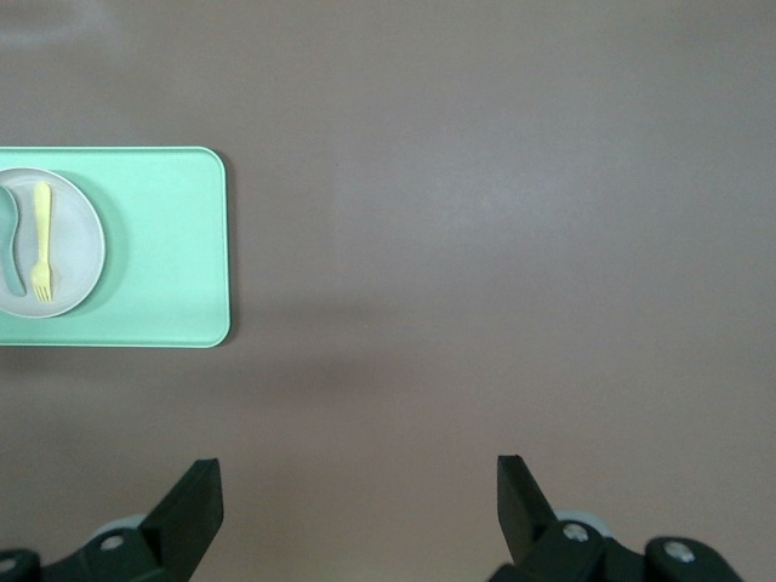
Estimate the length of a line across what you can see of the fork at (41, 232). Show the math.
True size ≈ 16.0 cm
Opposite edges: (41, 182), (41, 302)
Size in the image = 302 - 182 = 120 px
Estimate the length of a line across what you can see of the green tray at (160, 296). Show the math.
True size ≈ 26.6 cm
Opposite edges: (115, 148), (115, 346)
Size in the image = 346 - 148 = 198 px
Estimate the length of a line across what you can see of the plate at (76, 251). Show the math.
True size ≈ 19.1 cm
Opposite edges: (52, 172), (52, 315)
Size in the image = 315 - 172 = 143 px
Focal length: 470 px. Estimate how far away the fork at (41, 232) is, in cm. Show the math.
Distance = focal length · true size / size in the image = 470 · 16.0 / 120 = 62.7 cm
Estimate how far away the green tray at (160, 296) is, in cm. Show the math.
Distance = focal length · true size / size in the image = 470 · 26.6 / 198 = 63.1 cm
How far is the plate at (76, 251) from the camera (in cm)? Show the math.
Distance = focal length · true size / size in the image = 470 · 19.1 / 143 = 62.8 cm
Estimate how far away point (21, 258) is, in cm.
62.8
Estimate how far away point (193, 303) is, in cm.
63.2
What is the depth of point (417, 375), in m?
0.64
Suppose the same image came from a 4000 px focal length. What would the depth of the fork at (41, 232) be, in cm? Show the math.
Distance = focal length · true size / size in the image = 4000 · 16.0 / 120 = 533.3 cm
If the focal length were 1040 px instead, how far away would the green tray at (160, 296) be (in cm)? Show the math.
Distance = focal length · true size / size in the image = 1040 · 26.6 / 198 = 139.7 cm
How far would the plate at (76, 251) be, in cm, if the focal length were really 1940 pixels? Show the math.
Distance = focal length · true size / size in the image = 1940 · 19.1 / 143 = 259.1 cm
